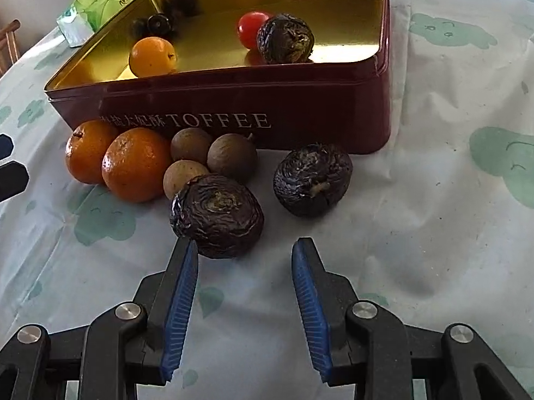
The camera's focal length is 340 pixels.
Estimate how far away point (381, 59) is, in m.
0.123
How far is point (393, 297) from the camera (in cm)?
10.6
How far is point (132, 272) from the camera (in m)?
0.151
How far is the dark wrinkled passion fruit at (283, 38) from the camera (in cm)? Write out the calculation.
True size ≈ 3.6 cm
Edges: (256, 38), (314, 38)
Size in the image = 314 − 256 = 58 px
Distance from the camera = focal length × true size / size in the image = 340 × 3.6 / 58 = 21.1 cm
